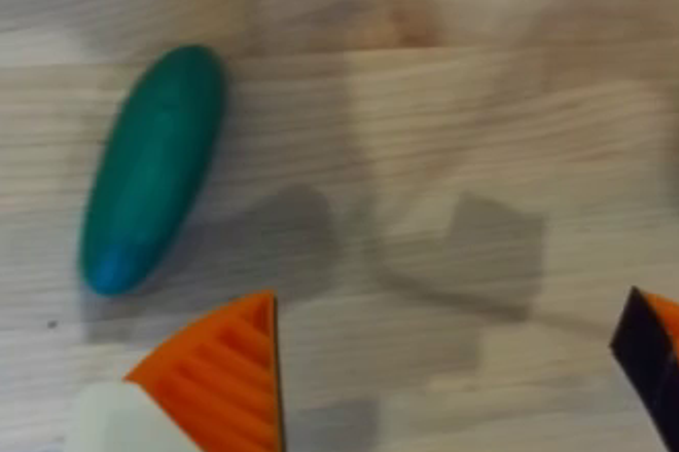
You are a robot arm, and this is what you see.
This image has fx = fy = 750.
(1) Does the teal vegetable at pixel (151, 169) fit in 20 mm of space side to side? Return a boolean.
Solution: false
(2) Give the true size of the teal vegetable at pixel (151, 169) along its longest axis. I need it in mm. Leave out the unit.
Solution: 85
(3) Let me know the depth of the teal vegetable at pixel (151, 169). I need it in mm. Leave out the unit.
Solution: 233
